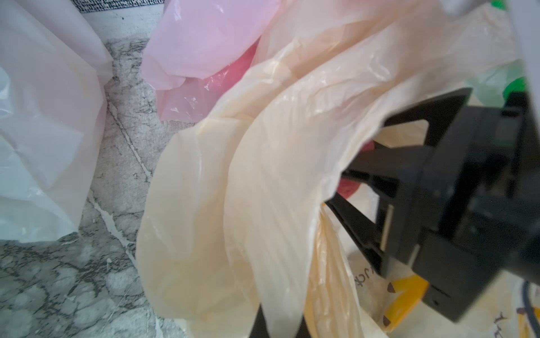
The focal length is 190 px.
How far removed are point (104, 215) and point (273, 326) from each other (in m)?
0.207

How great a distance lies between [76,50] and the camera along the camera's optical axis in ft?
0.565

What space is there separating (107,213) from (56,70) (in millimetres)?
117

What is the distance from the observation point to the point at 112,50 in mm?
233

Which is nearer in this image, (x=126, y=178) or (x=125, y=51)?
(x=126, y=178)

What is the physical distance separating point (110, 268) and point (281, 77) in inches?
8.51

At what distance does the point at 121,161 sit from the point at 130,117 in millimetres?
49

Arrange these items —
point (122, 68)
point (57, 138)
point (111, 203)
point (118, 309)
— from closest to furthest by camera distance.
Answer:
point (57, 138) → point (118, 309) → point (111, 203) → point (122, 68)

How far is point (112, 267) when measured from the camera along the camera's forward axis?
0.569 feet

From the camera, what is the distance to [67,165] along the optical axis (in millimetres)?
138

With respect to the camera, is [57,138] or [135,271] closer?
[57,138]

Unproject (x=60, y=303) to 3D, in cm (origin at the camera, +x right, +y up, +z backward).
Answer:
(-18.8, -10.6, -16.4)

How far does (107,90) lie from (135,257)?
181 millimetres

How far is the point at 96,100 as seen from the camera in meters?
0.170

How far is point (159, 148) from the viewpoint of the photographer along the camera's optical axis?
8.10 inches

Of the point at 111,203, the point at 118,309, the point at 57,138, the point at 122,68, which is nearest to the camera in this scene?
the point at 57,138

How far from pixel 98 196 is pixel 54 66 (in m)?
0.109

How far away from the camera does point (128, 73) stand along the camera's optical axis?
22.7 cm

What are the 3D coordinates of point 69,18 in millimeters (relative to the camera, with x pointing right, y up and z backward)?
(-182, 126, -166)

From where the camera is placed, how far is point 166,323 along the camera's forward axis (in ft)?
0.540

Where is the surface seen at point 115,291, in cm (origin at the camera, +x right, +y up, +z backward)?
(-14.5, -10.0, -16.9)

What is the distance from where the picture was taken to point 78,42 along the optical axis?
17.3 centimetres

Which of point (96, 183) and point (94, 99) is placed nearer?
point (94, 99)
